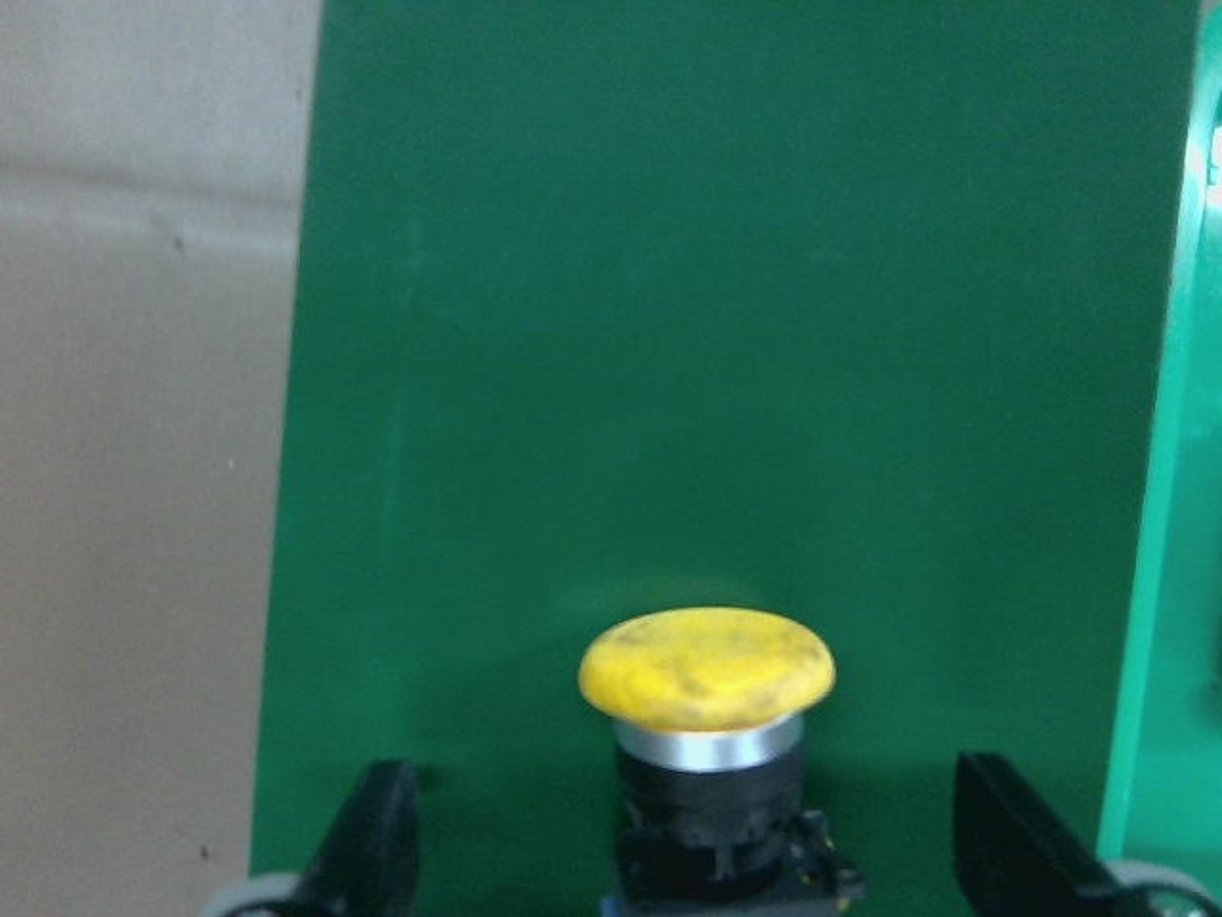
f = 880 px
If I'm looking through this camera, how far away is the yellow-capped button?

13.0 centimeters

Give me a length estimate for the yellow-capped button.

4.1 centimeters

